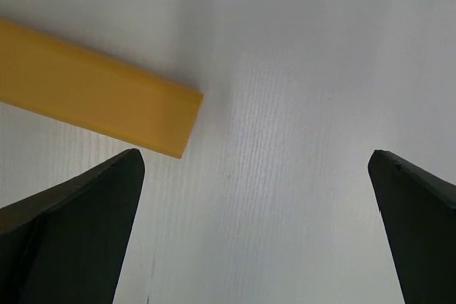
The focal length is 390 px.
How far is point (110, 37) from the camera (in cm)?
28.3
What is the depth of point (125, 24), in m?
0.28
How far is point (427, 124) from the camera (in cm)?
34.7
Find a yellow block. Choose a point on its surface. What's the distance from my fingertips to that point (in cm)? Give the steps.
Where the fingertips would meet: pixel (259, 161), depth ~ 14.9 cm
Yellow block: pixel (11, 63), depth ~ 25.4 cm
Forward = object depth - fingertip depth = 25.4 - 14.9 = 10.5 cm
Right of the fingertips ~ -16.3 cm
Down from the fingertips ~ -5.0 cm
Total distance = sqrt(forward**2 + right**2 + down**2) = sqrt(10.5**2 + (-16.3)**2 + (-5.0)**2) = 20.0 cm
